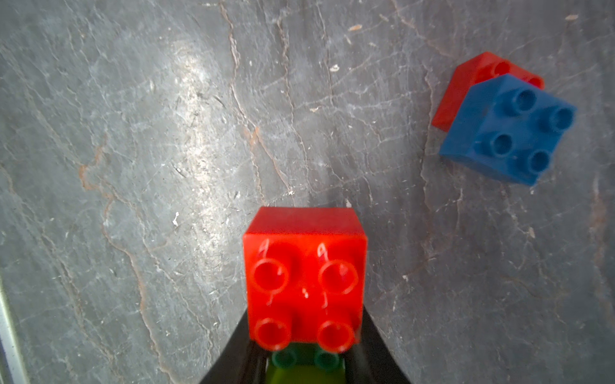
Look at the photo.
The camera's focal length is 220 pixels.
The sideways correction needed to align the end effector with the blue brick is 81mm to the right.
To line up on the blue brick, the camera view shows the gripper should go up.
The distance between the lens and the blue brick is 85mm.
